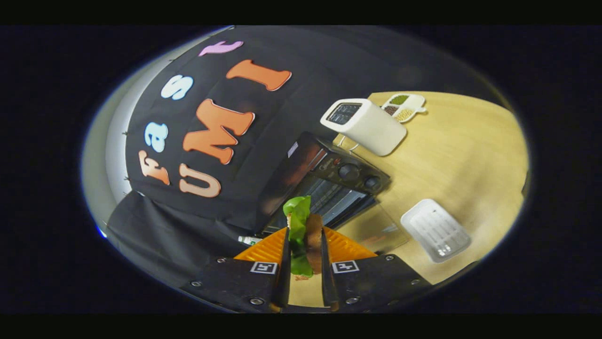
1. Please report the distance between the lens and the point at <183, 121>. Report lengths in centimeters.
56.0 centimeters.
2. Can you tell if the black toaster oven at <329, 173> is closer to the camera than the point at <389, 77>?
Yes.
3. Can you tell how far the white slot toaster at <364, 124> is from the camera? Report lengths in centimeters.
29.3 centimeters.
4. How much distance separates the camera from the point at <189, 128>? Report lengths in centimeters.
59.1 centimeters.
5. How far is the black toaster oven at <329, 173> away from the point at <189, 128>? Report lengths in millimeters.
769 millimeters.
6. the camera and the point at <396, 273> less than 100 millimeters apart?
Yes.
